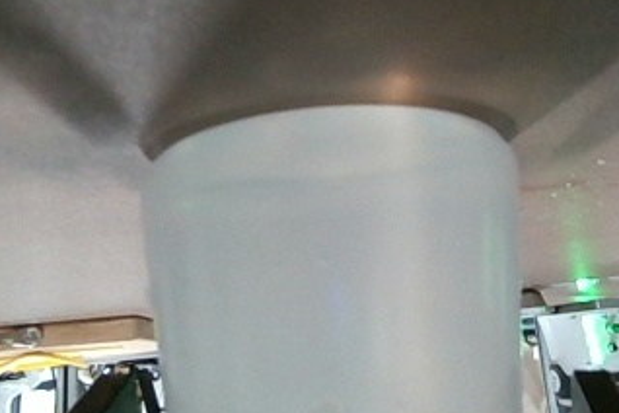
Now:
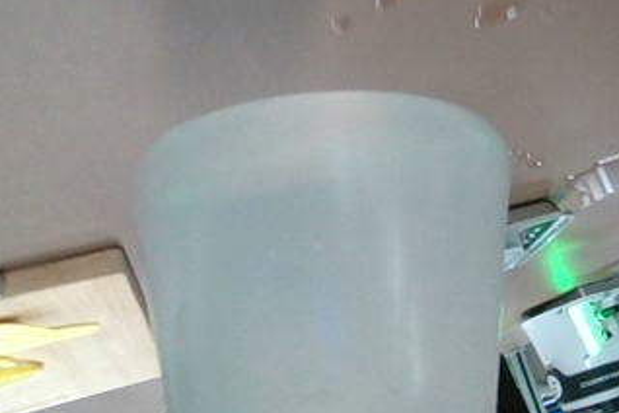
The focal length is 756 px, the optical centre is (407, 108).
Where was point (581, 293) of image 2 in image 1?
[596, 305]
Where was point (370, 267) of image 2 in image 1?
moved
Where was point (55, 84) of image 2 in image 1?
[61, 294]
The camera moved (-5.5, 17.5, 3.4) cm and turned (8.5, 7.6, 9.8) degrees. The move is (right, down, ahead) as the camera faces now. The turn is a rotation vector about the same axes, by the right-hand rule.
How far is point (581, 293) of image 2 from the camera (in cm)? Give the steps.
In image 1: (596, 305)
Lens distortion: small
Corrected for the turn = (596, 305) rotated by (-8.5, -7.6, -9.8) degrees = (540, 395)
Parallax in y = 395 - 293 = 102 px
Pixels from centre = 395 - 108 = 287 px
Depth = (focal length * move down - pixels from centre * move ahead) / parallax = (756 * 17.5 - 287 * 3.4) / 102 = (13230 - 975.8) / 102 = 12254.2 / 102 = 120.1 cm
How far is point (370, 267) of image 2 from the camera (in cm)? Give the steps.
In image 1: it moved, so can't triangulate
Depth by eye ~ 11.4 cm
